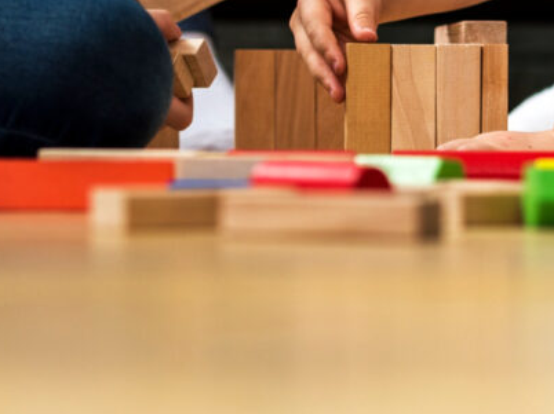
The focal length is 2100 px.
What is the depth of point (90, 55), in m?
1.17
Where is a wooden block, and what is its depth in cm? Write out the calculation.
Pixel: (331, 215)
Edges: (221, 212), (438, 218)
Size in the image = sqrt((438 - 221)^2 + (218 - 212)^2) = 217 px
Actual size ≈ 7.0 cm
Distance from the camera = focal length * actual size / size in the image = 2100 * 7.0 / 217 = 67.7 cm
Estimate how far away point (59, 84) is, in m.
1.16
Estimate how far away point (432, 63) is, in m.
1.33
